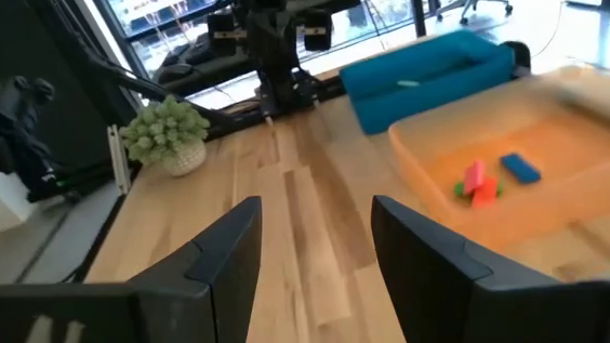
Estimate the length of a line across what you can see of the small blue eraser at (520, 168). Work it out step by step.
Actual span: about 4.5 cm
Edge pixels: (507, 155), (534, 182)
Span in pixels = sqrt((534 - 507)^2 + (182 - 155)^2) = 38 px
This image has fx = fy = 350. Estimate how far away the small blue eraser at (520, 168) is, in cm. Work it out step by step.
Depth = focal length * actual span / span in pixels = 350 * 4.5 / 38 = 41.4 cm
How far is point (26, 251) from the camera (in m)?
2.416
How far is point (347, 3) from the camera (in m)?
1.074
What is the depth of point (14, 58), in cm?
253.8
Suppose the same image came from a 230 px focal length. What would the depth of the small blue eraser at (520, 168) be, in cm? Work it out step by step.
Depth = focal length * actual span / span in pixels = 230 * 4.5 / 38 = 27.2 cm
